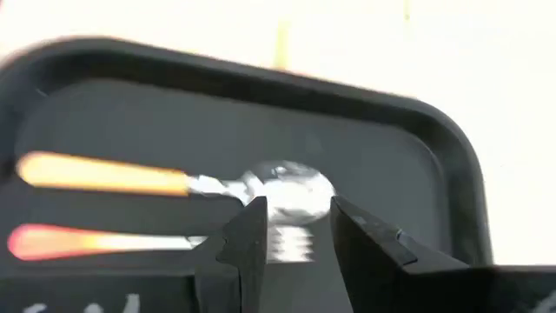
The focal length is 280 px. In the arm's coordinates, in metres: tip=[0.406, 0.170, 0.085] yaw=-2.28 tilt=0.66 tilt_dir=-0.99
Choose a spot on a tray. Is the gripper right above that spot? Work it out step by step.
Tray: at (107, 99)
Going straight down, the gripper lands at: (263, 219)
Error right in the picture ≈ -0.112 m
Error up in the picture ≈ 0.079 m
Picture right, in the arm's axes = (cos(yaw), sin(yaw)) = (cos(-2.28), sin(-2.28)) = (-0.651, -0.759)
Picture up, in the arm's axes = (-sin(yaw), cos(yaw)) = (0.759, -0.651)
Move = error right × picture right + error up × picture up = -0.112 × (-0.651, -0.759) + 0.079 × (0.759, -0.651) = (0.133, 0.034) m
Target = tip + move = (0.406, 0.170) + (0.133, 0.034) = (0.539, 0.204) m
Distance to move = √(0.133² + 0.034²) = 0.137 m
Lined up (within 0.02 m)? 0.137 ≥ 0.02, so no
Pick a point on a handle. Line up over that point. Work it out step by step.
Handle: at (49, 169)
Going straight down, the gripper lands at: (263, 219)
Error right in the picture ≈ -0.137 m
Error up in the picture ≈ 0.027 m
Picture right, in the arm's axes = (cos(yaw), sin(yaw)) = (cos(-2.28), sin(-2.28)) = (-0.651, -0.759)
Picture up, in the arm's axes = (-sin(yaw), cos(yaw)) = (0.759, -0.651)
Move = error right × picture right + error up × picture up = -0.137 × (-0.651, -0.759) + 0.027 × (0.759, -0.651) = (0.110, 0.086) m
Target = tip + move = (0.406, 0.170) + (0.110, 0.086) = (0.516, 0.256) m
Distance to move = √(0.110² + 0.086²) = 0.140 m
Already lined up (within 0.02 m)? 0.140 ≥ 0.02, so no
